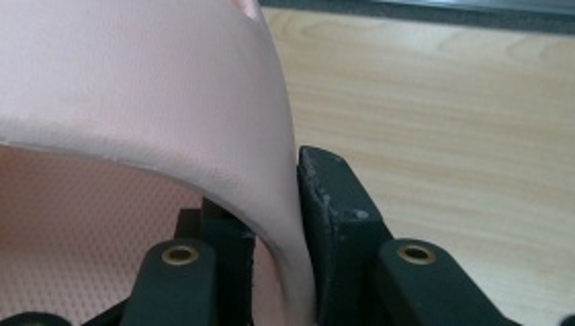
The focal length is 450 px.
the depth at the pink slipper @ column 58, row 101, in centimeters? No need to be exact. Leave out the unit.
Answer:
6
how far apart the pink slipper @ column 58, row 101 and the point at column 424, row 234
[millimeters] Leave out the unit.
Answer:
232
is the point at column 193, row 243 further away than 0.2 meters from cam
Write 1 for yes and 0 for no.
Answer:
0
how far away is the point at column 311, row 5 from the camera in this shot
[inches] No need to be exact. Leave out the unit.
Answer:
47
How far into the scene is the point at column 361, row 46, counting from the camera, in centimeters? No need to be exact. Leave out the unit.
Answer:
32
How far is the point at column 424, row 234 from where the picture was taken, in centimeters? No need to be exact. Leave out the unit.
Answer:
26
